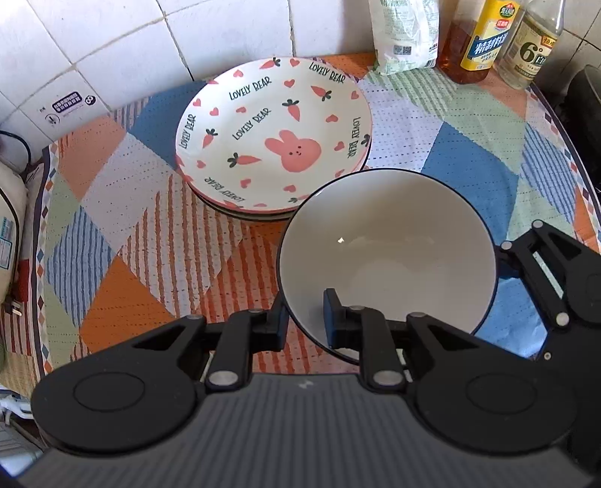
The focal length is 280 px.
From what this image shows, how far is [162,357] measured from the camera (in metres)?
0.06

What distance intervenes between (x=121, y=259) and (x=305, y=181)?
21.7 cm

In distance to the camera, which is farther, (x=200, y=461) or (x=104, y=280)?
(x=104, y=280)

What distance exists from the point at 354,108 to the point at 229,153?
13.2 centimetres

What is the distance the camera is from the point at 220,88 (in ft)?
0.91

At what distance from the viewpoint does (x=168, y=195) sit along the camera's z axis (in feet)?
0.92

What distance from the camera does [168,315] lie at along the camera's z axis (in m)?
0.24

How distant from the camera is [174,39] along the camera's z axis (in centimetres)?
26.8

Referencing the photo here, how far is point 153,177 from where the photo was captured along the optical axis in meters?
0.29

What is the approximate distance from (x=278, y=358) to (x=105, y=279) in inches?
8.38

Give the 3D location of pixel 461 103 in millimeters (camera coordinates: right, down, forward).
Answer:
(214, -182, 303)

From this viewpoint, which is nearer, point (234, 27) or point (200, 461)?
point (200, 461)

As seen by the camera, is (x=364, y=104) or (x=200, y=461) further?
(x=364, y=104)

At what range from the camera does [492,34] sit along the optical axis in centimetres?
22.8

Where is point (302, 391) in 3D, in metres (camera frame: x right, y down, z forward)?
(0.000, 0.035, 0.057)

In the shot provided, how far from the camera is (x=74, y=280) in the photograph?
0.851ft

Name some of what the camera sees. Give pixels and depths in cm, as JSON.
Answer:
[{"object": "patchwork-cloth tabletop", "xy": [124, 285], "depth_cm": 25.5}]

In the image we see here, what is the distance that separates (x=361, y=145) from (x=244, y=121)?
0.422 feet
